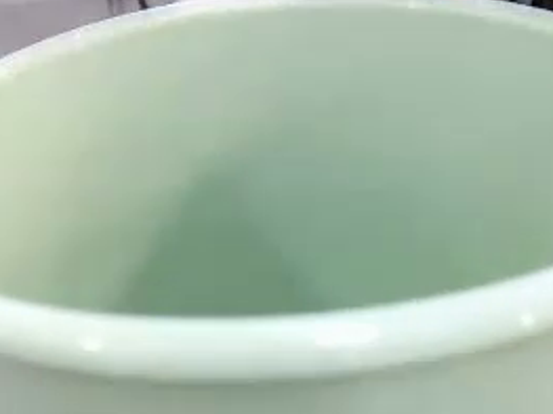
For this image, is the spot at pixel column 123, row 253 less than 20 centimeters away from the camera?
Yes.
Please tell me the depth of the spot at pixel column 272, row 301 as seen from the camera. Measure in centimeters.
Maybe 13.4 centimeters.
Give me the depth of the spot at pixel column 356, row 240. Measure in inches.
The depth is 5.1 inches.
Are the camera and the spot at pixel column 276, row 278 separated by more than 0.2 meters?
No.
